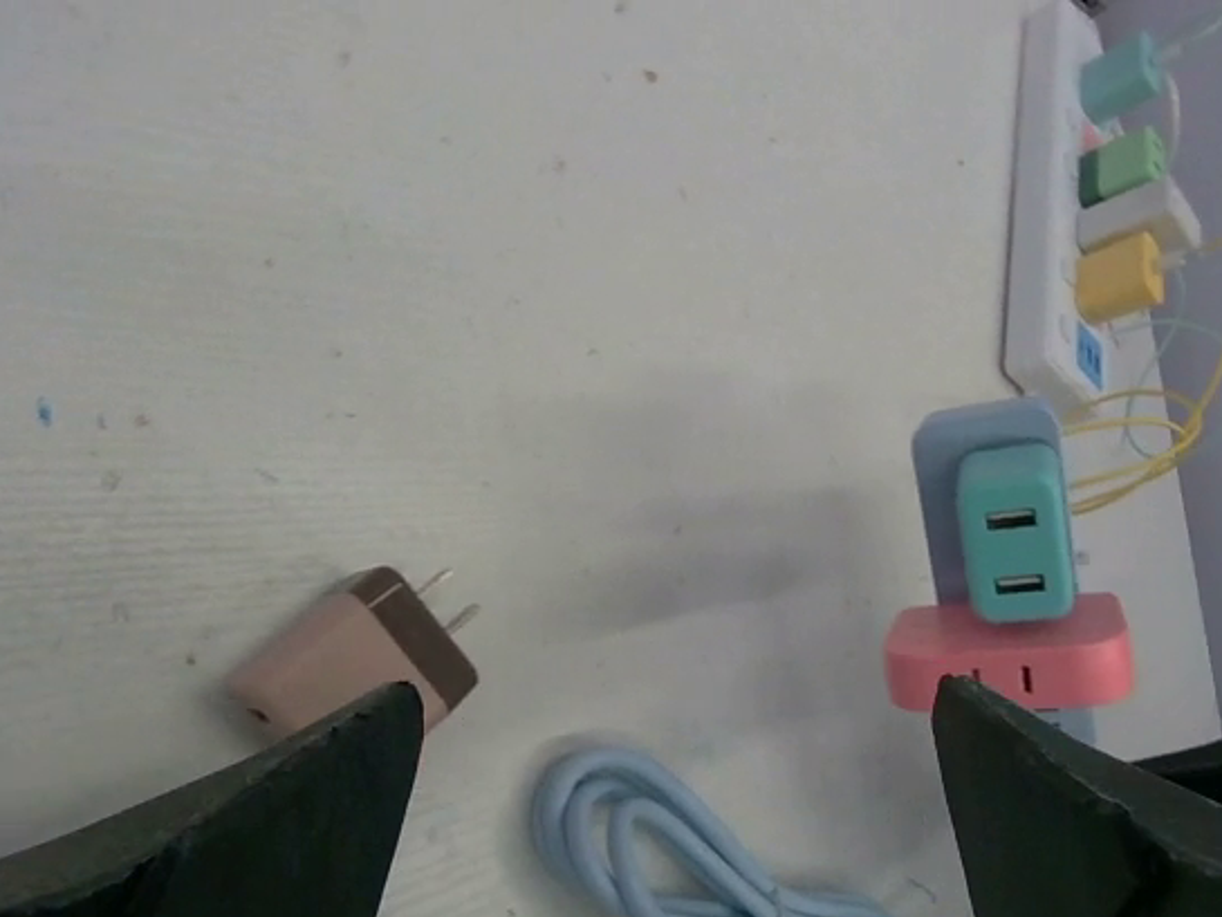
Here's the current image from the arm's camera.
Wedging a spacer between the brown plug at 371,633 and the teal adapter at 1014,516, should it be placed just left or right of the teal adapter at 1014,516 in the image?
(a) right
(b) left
(b) left
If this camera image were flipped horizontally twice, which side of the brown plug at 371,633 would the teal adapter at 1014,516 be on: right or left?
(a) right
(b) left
(a) right
